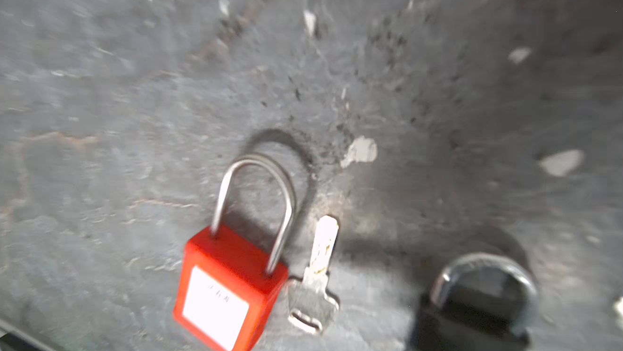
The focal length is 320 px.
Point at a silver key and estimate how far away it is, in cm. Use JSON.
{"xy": [312, 306], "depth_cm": 13.5}
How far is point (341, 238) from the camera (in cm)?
11.6
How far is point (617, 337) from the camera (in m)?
0.090
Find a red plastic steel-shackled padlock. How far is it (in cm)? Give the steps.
Pixel: (231, 280)
Edge pixels: (195, 235), (287, 278)
Apparent span = sqrt((287 - 195)^2 + (278 - 235)^2) = 102 px
Physical span: about 3.9 cm
Distance from the camera = focal length * physical span / apparent span = 320 * 3.9 / 102 = 12.2 cm
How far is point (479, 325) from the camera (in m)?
0.096
